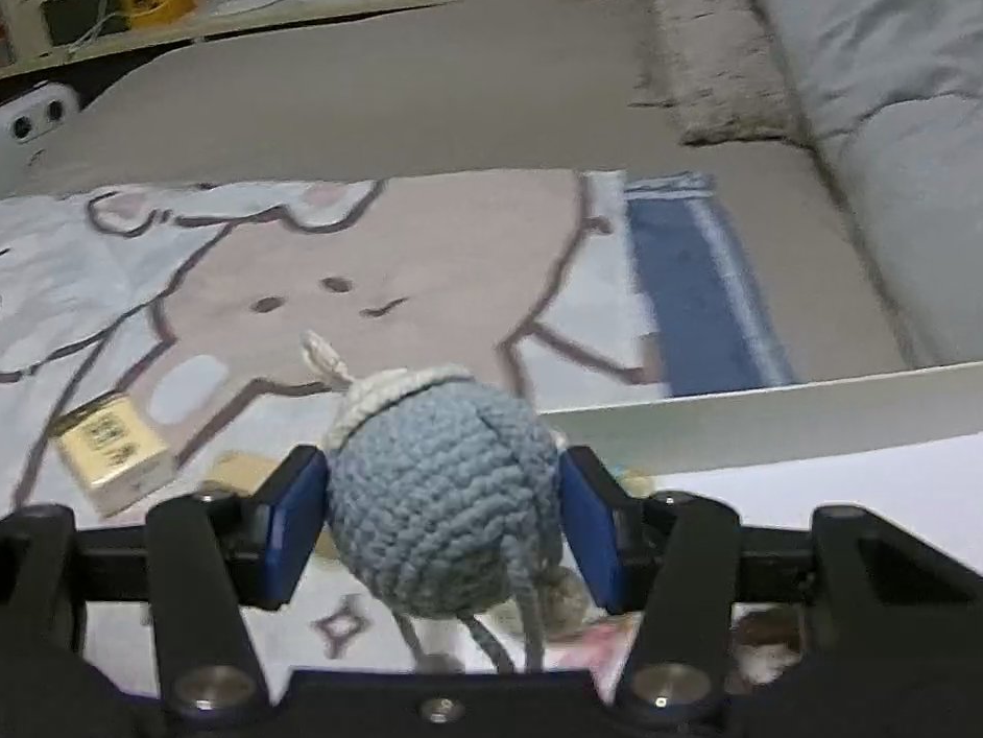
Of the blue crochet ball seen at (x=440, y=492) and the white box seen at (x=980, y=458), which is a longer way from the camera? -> white box
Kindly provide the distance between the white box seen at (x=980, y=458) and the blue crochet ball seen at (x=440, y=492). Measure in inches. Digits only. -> 14
